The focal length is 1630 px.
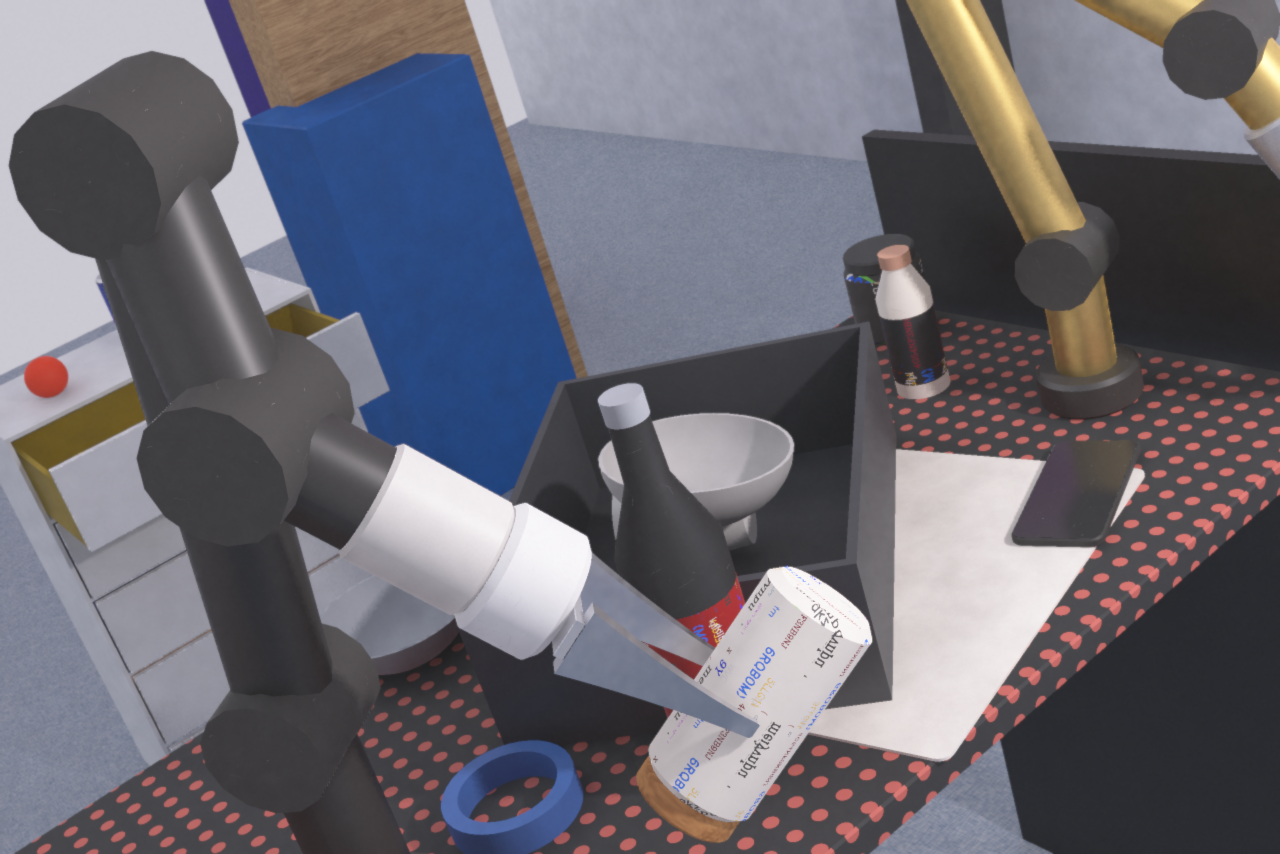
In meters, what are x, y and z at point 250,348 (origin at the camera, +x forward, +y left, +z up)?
(0.829, 0.199, 0.040)

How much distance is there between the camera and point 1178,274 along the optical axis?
5.014ft

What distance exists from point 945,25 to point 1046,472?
383 mm

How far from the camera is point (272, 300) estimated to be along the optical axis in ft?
8.919

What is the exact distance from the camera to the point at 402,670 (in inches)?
54.39

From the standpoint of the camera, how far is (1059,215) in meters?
1.394

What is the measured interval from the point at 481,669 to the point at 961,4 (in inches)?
26.25

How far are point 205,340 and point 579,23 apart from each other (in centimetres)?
507.2

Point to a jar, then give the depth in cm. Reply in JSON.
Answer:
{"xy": [767, 684], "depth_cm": 89.0}

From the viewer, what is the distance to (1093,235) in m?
1.403

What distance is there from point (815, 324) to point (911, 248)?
2224mm

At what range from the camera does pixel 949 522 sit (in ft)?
4.482

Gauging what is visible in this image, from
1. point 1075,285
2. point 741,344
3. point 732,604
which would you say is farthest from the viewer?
point 741,344

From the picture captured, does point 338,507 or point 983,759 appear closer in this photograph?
point 338,507

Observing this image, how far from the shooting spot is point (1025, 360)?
5.217 feet

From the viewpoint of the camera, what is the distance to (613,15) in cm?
551.2

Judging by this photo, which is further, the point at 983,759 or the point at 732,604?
the point at 983,759

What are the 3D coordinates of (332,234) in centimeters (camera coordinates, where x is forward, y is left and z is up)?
(325.8, 61.6, 38.6)
